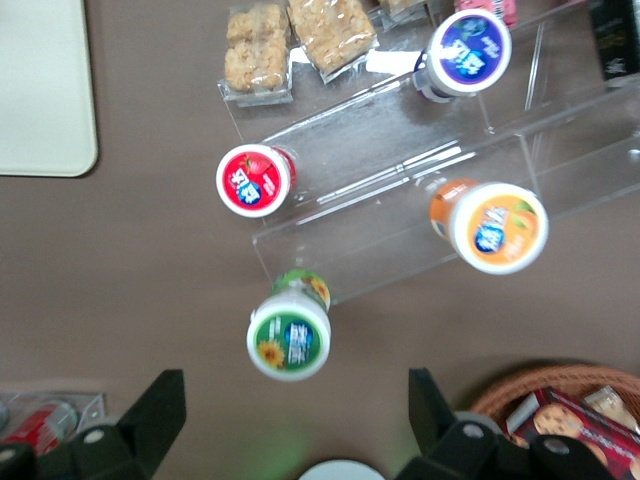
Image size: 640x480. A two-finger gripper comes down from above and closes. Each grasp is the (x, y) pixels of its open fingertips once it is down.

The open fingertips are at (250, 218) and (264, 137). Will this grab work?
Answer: Yes

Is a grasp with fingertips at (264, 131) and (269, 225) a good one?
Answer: Yes

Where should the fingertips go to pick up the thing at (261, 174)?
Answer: [[248, 133], [273, 223]]

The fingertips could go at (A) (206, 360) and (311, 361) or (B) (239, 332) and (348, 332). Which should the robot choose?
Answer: B

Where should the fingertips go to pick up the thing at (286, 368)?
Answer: [[240, 309], [344, 338]]

